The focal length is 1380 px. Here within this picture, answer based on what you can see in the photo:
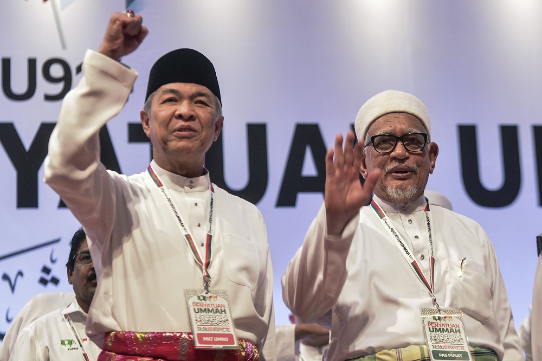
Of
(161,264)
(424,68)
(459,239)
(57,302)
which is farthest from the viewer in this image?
(424,68)

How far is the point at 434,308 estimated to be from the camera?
5.61 metres

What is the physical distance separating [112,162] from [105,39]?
487 cm

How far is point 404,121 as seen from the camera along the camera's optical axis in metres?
6.41

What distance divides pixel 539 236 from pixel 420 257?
1.78m

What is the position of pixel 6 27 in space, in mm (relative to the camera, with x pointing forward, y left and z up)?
(9617, 1842, 1065)

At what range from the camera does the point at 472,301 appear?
19.0ft

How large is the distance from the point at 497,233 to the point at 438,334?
4.87 m

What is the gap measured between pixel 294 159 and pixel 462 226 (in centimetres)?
358

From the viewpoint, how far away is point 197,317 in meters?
4.92

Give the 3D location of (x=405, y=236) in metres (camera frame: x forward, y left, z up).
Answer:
(6.23, -0.61, -0.25)

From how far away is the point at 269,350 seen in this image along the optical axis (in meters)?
5.68

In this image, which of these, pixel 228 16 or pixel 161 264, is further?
pixel 228 16

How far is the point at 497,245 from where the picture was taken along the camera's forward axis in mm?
10148

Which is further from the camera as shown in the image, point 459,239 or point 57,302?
point 57,302

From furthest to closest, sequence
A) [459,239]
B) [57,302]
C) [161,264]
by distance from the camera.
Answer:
[57,302]
[459,239]
[161,264]

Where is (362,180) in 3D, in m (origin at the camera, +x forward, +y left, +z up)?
(8.82, -0.58, 0.00)

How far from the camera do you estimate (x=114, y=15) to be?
15.2ft

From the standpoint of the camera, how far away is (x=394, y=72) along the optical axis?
10.4m

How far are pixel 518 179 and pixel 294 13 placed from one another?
2084 mm

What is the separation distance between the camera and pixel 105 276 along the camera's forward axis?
16.5 feet

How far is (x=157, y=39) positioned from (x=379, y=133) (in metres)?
3.86

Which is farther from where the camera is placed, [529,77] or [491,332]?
[529,77]
